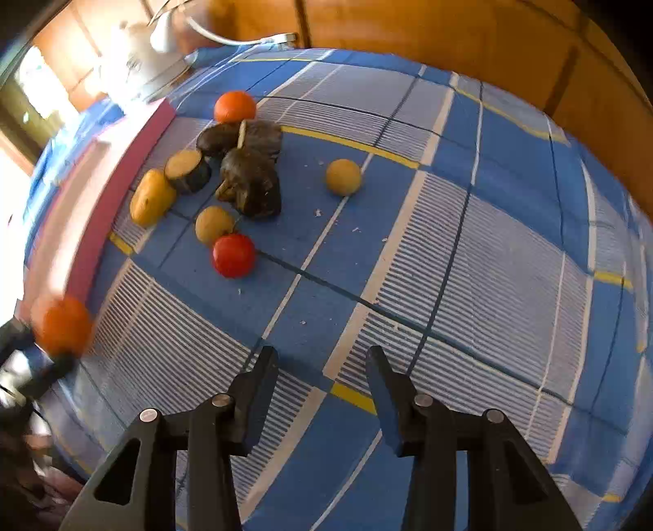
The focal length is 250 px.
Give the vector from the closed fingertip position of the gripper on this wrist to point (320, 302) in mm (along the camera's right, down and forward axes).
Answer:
(-2, -27, 8)

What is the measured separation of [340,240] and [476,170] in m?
0.128

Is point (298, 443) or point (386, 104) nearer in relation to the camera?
point (298, 443)

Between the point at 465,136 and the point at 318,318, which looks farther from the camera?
the point at 465,136

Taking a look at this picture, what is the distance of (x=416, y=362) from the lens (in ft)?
0.395

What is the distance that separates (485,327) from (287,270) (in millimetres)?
122

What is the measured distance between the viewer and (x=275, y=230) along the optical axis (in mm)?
154

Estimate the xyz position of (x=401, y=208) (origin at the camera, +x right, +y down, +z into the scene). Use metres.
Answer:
(0.051, -0.049, 0.150)

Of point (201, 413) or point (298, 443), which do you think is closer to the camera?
point (201, 413)

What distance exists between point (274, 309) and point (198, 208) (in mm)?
103

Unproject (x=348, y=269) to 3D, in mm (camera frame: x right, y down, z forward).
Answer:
(15, -9, 141)

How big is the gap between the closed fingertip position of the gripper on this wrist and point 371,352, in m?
0.029

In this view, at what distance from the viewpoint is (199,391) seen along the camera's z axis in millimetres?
125

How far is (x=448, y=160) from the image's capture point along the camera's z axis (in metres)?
0.159

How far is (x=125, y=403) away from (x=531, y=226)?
12.82 inches

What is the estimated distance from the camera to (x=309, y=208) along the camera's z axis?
0.157 meters

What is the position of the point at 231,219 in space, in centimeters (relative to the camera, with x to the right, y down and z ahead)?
(-5.6, -4.1, 14.5)

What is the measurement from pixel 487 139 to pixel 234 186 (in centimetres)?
22.0

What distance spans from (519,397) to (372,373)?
101 mm

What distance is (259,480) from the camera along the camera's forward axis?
105 mm

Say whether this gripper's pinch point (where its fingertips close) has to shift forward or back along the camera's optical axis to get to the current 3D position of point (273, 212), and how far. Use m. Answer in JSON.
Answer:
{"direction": "forward", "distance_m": 0.020}

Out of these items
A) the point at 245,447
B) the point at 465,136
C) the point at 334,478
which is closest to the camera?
the point at 245,447

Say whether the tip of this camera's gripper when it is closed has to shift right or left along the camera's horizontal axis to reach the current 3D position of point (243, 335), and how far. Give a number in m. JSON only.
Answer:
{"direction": "left", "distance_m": 0.045}

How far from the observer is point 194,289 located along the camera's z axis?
0.481 feet

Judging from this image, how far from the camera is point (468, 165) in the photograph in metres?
0.156

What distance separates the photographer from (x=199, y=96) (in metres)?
0.228

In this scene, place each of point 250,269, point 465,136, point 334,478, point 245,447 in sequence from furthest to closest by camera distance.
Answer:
point 465,136
point 250,269
point 334,478
point 245,447
